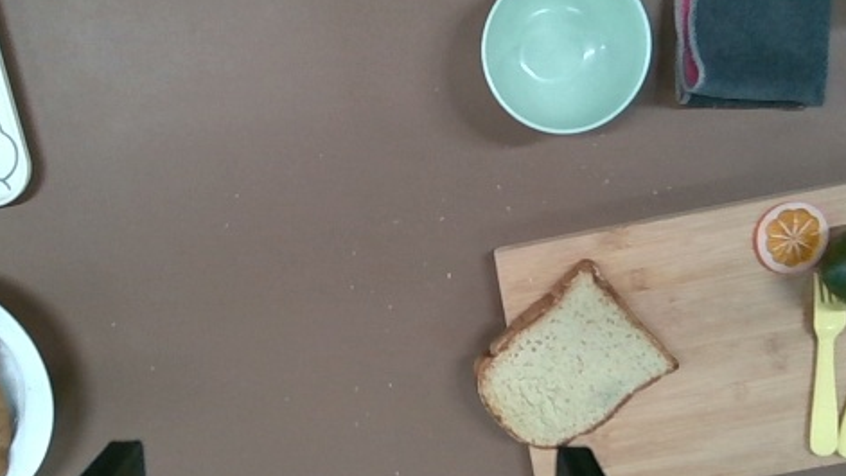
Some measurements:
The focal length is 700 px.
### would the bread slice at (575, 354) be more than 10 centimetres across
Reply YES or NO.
YES

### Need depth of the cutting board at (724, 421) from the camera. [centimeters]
approx. 58.1 centimetres

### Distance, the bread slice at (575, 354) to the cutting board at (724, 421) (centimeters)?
approx. 15.0 centimetres

